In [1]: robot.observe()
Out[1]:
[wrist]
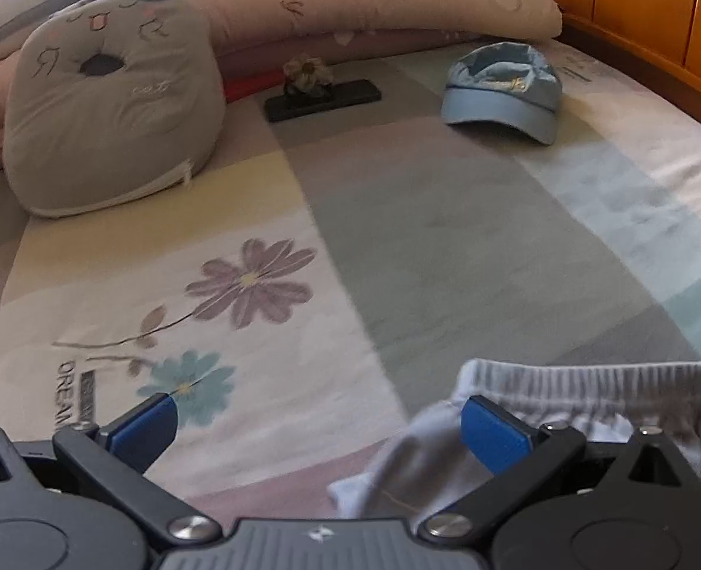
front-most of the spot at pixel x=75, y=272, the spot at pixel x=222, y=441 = The spot at pixel x=222, y=441.
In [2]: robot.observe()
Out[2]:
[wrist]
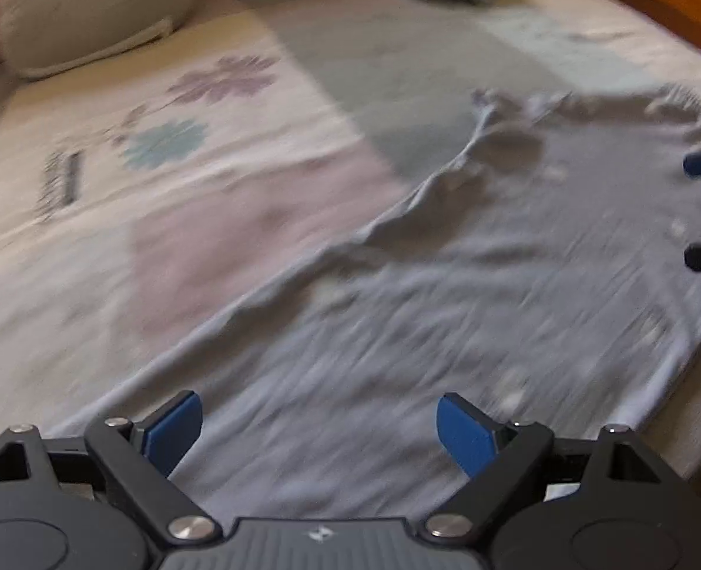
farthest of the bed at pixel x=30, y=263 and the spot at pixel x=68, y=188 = The spot at pixel x=68, y=188.
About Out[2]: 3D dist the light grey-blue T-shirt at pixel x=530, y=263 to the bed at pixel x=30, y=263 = 31.4 centimetres.
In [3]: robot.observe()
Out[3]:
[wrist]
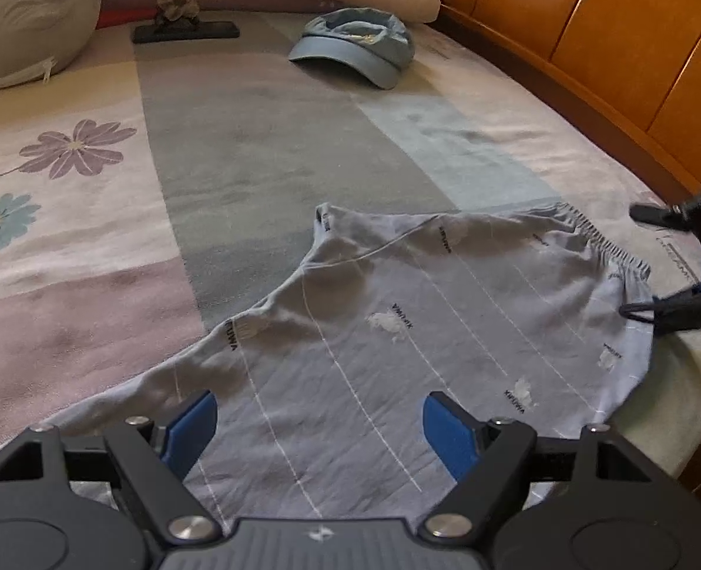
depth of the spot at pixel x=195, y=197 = 30.8 centimetres.
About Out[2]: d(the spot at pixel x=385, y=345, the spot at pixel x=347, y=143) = 16.4 centimetres.
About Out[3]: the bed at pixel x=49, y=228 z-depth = 25.4 centimetres.
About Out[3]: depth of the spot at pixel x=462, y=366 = 26.4 centimetres.
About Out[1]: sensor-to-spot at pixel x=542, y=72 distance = 54.5 centimetres.
